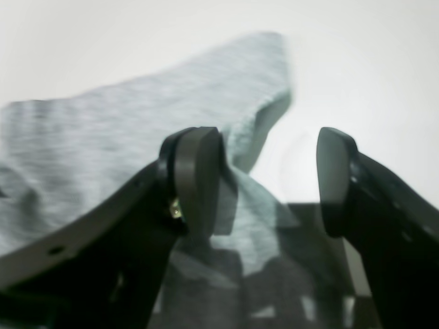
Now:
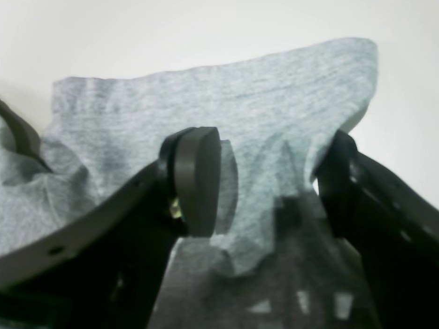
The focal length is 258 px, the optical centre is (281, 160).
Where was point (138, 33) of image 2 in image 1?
[87, 55]
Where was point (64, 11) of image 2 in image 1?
[16, 42]
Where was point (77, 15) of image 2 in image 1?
[29, 45]
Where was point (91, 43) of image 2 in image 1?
[43, 70]
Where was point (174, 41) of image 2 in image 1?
[122, 59]
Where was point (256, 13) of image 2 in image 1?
[197, 25]
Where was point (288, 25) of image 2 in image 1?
[227, 33]
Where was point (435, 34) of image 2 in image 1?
[364, 27]
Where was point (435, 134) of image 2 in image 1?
[374, 120]
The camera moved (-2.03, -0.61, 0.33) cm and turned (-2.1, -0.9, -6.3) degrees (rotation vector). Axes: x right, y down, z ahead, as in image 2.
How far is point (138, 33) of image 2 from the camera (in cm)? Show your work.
Same point in image 1: (87, 55)
Lens distortion: small
With the camera's turn undone = (87, 55) rotated by (2.1, 0.9, 6.3) degrees = (103, 24)
Parallax in x = 103 − 138 = -35 px
Pixels from centre = 103 − 281 = -178 px
Depth = (focal length × move right − pixels from centre × move ahead) / parallax = (258 × (-2.03) − (-178) × 0.33) / (-35) = (-523.74 − (-58.74)) / (-35) = -465 / (-35) = 13.3 cm
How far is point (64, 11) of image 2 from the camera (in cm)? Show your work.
Same point in image 1: (16, 42)
Lens distortion: too large to triangulate
Depth by eye ≈ 13.7 cm
